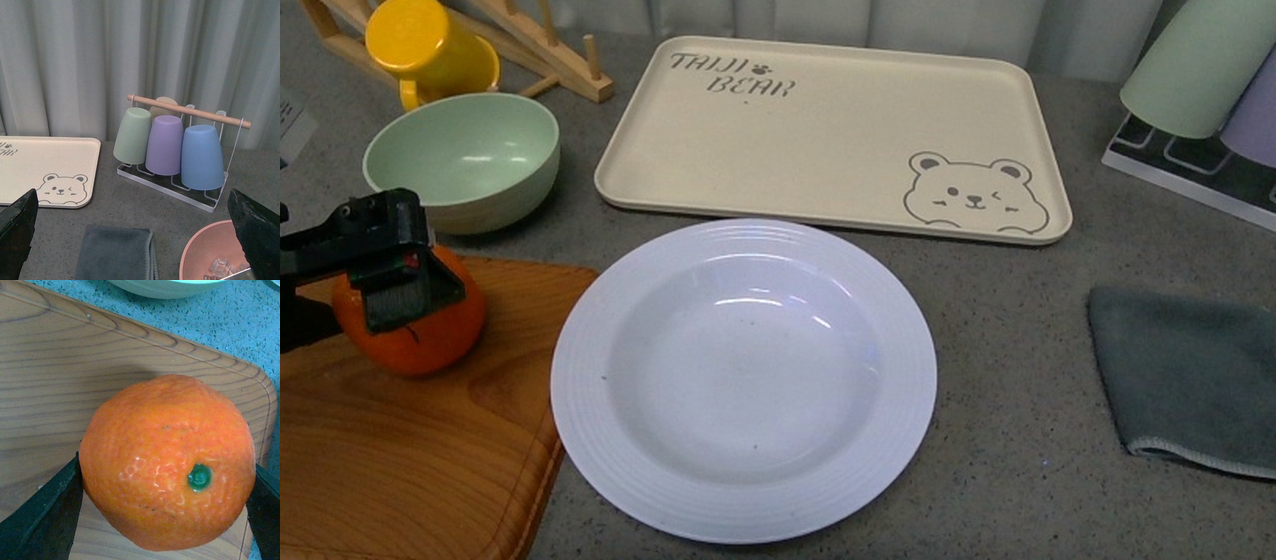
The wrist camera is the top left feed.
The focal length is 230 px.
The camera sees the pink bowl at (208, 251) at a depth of 0.31 meters.
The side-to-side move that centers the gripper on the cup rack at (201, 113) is 0.17 meters right.
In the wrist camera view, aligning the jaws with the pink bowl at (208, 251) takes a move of 0.13 meters right and 0.22 meters down.
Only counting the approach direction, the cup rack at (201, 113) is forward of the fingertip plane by 0.34 meters.
